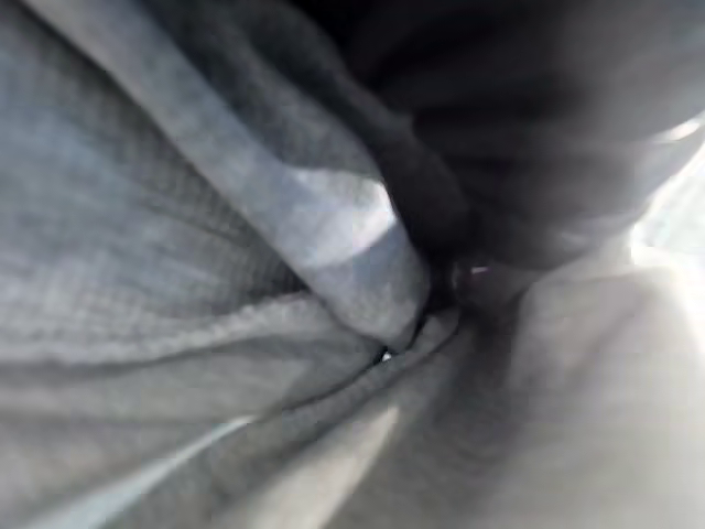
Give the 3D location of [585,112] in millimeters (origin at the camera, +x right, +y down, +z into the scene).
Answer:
(29, -22, 44)

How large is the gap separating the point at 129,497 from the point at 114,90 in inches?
3.04

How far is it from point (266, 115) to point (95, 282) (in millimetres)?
35

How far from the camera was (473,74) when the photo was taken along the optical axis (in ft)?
0.143

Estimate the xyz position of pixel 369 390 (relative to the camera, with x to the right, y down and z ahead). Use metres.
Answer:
(0.002, 0.021, 0.068)

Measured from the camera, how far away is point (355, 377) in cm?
6.9

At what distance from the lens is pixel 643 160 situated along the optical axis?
4.9 cm

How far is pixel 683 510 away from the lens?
0.051 metres

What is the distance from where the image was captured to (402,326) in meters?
0.068

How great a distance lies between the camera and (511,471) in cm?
6.1

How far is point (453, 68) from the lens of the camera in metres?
0.044

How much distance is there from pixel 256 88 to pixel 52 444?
6.1 centimetres

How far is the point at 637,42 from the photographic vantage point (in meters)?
0.035

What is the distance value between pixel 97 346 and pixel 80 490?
3.6 centimetres

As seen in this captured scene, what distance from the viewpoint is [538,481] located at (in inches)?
2.56

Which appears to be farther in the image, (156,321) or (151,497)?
(151,497)

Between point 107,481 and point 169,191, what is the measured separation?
0.198 feet

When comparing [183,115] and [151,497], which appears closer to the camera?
[183,115]

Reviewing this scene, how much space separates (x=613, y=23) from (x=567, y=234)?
0.037m

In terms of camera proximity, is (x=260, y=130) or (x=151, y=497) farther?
(x=151, y=497)

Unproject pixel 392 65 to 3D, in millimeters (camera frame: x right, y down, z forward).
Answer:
(5, -30, 47)
